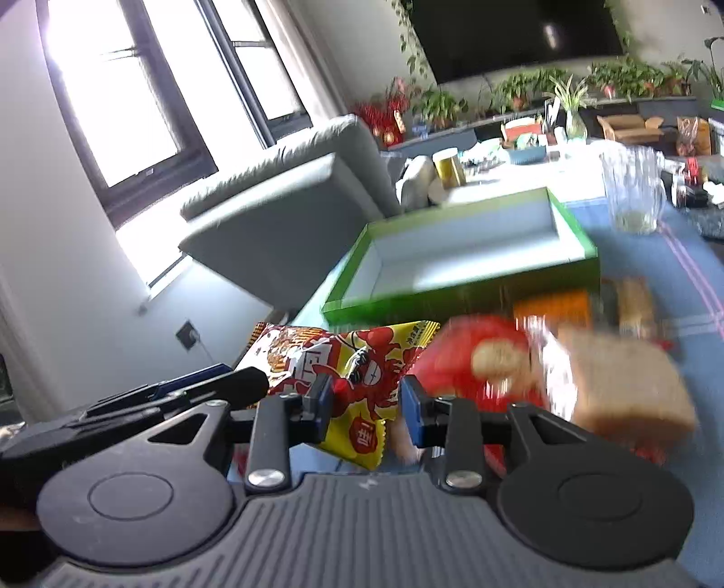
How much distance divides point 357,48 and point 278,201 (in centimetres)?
225.2

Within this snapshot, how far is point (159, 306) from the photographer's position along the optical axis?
1.034m

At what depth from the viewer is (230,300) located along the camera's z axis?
1.361 meters

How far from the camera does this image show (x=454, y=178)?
991 mm

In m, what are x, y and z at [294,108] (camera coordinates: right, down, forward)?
(-0.507, -1.414, 2.132)

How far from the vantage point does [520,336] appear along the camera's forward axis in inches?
8.16

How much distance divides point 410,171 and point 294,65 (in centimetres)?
168.7

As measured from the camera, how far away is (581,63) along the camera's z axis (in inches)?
63.12

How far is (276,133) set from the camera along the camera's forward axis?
188.2 cm

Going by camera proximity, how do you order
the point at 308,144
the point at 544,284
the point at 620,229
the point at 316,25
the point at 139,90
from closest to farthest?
the point at 544,284 → the point at 620,229 → the point at 308,144 → the point at 139,90 → the point at 316,25

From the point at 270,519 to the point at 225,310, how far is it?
1.401 meters

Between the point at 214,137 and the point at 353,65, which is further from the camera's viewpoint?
the point at 353,65

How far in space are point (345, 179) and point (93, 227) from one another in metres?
0.852

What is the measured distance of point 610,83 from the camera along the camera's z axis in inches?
59.12

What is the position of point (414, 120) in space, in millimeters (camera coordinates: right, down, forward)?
(372, -1351, 2225)

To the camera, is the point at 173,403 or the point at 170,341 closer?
the point at 173,403

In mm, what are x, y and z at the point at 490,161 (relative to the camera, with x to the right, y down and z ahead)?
(437, -487, 1039)

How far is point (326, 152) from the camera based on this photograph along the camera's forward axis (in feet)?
2.225

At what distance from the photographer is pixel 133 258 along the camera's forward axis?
1034 millimetres

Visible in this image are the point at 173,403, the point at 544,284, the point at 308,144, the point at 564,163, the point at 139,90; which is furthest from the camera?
the point at 139,90

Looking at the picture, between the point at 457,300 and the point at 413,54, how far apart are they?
8.277 ft

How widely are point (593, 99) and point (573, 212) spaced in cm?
219.9

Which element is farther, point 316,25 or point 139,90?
point 316,25
